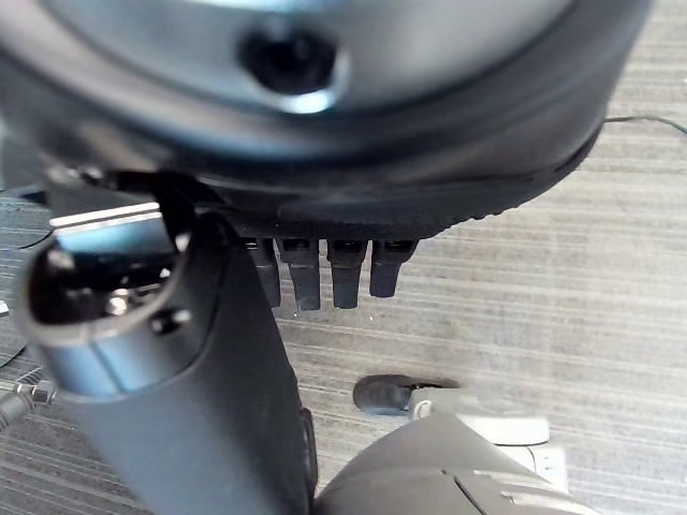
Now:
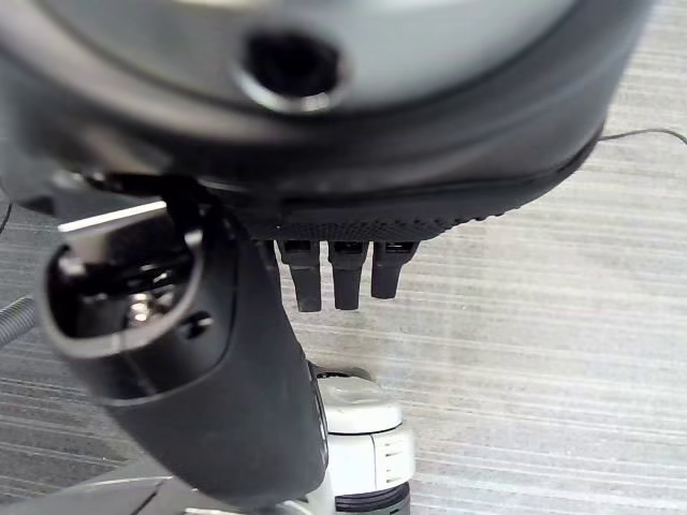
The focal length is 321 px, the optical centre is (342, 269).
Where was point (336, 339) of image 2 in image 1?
[426, 349]
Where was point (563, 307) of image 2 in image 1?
[677, 321]
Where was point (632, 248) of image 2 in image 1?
out of view
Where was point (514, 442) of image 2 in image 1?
[624, 466]
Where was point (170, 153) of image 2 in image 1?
on the gripper
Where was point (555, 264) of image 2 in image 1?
[667, 275]
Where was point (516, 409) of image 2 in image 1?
[627, 431]
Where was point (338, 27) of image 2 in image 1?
moved
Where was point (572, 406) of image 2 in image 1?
out of view
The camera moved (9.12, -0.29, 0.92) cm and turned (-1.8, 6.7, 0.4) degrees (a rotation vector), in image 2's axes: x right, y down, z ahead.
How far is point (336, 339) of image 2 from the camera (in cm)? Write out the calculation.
Match in image 1: (426, 349)
Lens distortion: small
Corrected for the turn = (426, 349) rotated by (1.8, -6.7, -0.4) degrees = (387, 336)
Disparity in x = 387 − 336 = 51 px
Pixels from centre = 387 − 342 = 45 px
Depth = (focal length × move right − pixels from centre × move ahead) ÷ disparity = (321 × 9.12 − 45 × 0.92) ÷ 51 = (2927.52 − 41.4) ÷ 51 = 2886.12 ÷ 51 = 56.6 cm
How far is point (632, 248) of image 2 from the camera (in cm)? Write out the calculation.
Match in image 1: out of view, so can't triangulate
Depth ≈ 57.6 cm
